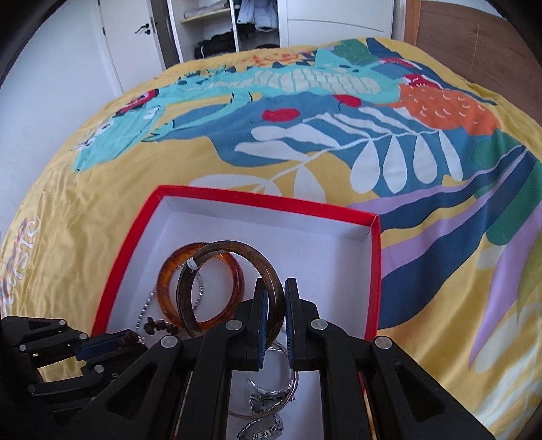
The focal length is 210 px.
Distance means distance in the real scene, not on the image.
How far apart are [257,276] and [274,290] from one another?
6.1cm

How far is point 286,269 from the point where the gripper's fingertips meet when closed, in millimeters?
41

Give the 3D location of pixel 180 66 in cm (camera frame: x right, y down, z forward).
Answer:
(-46.9, -81.3, 70.9)

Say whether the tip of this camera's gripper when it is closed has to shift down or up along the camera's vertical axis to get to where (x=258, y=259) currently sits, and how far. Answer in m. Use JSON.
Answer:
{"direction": "up", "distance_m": 0.020}

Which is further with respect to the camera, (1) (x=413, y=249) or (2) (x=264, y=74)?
(2) (x=264, y=74)

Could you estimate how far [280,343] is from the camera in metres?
0.139

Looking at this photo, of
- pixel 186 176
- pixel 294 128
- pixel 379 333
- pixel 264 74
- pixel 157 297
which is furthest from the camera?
pixel 264 74

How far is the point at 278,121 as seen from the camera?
0.951ft

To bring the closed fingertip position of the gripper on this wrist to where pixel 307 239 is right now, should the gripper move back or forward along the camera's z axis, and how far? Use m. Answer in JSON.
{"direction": "forward", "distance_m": 0.050}

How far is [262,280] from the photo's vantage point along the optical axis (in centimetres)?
11.5

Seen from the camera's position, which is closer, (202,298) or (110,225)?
(202,298)

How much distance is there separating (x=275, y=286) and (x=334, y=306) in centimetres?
6.4

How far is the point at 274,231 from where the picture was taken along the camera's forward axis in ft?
0.609

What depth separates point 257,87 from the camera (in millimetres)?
388

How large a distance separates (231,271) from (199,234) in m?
0.054

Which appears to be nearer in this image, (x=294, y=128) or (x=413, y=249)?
(x=413, y=249)

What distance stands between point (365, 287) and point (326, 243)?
53 mm

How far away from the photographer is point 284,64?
51.4 cm

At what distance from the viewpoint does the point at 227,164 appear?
0.241 meters

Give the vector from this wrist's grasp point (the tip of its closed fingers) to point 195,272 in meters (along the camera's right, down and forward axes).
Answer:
(-0.055, -0.008, 0.003)

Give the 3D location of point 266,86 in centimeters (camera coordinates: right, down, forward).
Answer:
(-2.1, -32.8, 39.1)

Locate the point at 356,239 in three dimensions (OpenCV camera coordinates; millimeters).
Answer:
(69, 8, 169)

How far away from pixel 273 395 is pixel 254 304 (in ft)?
0.286

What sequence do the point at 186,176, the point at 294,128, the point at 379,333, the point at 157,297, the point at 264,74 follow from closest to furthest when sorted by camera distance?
the point at 379,333 < the point at 157,297 < the point at 186,176 < the point at 294,128 < the point at 264,74

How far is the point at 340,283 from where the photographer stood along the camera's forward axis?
6.18 inches

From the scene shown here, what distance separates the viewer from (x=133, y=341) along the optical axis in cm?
11.8

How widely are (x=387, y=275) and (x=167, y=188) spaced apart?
214 millimetres
